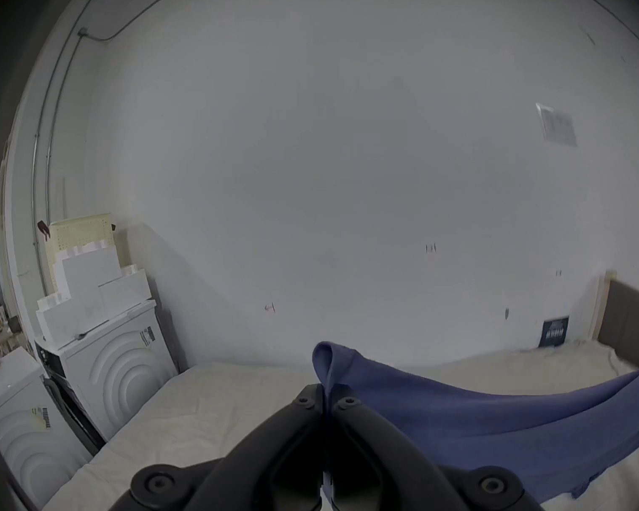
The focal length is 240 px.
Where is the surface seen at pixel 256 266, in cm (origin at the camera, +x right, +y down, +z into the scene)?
(-25.4, 4.2, 94.6)

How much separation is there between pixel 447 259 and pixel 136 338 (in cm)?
133.8

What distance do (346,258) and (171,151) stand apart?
0.97 meters

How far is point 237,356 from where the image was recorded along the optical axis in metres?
1.06

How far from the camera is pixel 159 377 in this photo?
0.90 metres

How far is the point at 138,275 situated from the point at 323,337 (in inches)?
37.62

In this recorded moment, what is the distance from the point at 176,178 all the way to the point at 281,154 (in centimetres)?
54.0

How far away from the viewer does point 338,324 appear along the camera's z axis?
0.91 meters

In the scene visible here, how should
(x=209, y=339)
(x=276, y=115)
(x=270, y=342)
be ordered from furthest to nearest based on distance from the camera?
1. (x=209, y=339)
2. (x=270, y=342)
3. (x=276, y=115)

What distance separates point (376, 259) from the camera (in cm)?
83.2

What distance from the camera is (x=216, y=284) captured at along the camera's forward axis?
101.0cm

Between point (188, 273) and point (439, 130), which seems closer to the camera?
point (439, 130)

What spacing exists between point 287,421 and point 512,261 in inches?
38.57

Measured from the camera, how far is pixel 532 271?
27.27 inches

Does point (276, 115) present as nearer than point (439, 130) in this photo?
No

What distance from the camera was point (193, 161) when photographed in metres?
0.93

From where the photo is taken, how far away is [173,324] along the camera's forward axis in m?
1.14

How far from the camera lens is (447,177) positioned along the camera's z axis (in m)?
0.73

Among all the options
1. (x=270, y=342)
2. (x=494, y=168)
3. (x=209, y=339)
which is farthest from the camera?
(x=209, y=339)

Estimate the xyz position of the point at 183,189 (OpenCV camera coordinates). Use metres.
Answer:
(-0.623, -0.317, 0.968)

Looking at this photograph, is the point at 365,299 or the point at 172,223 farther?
the point at 172,223

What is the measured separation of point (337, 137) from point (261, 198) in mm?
359

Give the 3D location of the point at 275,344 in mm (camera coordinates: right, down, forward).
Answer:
(-196, 390, 991)
